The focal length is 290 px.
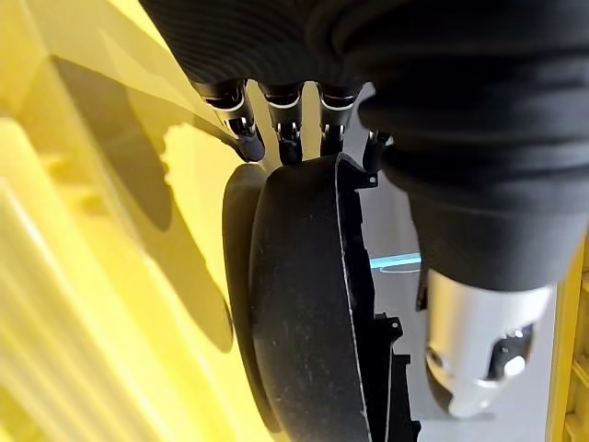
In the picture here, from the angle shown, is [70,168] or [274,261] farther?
[274,261]

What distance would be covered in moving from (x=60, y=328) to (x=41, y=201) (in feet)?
0.110

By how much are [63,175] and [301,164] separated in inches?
4.37

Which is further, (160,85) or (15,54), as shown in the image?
(160,85)

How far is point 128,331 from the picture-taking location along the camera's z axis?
92mm

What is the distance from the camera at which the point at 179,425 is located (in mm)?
108

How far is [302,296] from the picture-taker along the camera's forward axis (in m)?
0.140

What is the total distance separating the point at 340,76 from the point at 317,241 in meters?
0.078

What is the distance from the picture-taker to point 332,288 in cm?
13.6

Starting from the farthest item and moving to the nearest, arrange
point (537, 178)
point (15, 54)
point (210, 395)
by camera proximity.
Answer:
point (210, 395) > point (15, 54) > point (537, 178)

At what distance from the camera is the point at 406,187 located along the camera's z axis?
63 millimetres

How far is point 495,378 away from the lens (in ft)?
0.232

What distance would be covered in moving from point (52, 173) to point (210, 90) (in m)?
0.053

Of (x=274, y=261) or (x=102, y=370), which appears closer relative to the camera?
(x=102, y=370)

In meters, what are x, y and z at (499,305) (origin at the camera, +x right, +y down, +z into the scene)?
(0.041, 0.014, 0.060)

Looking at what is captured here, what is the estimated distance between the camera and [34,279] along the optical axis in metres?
0.073

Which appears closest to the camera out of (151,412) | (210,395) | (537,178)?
(537,178)

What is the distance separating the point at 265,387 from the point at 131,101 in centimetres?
14.3

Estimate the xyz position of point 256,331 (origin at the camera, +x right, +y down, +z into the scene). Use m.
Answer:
(-0.023, 0.048, 0.148)

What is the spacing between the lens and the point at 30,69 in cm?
7.5

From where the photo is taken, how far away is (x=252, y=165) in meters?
0.184

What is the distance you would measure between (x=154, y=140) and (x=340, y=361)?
0.123 meters

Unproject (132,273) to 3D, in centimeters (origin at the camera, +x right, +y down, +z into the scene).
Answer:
(-5.5, 1.2, 9.6)
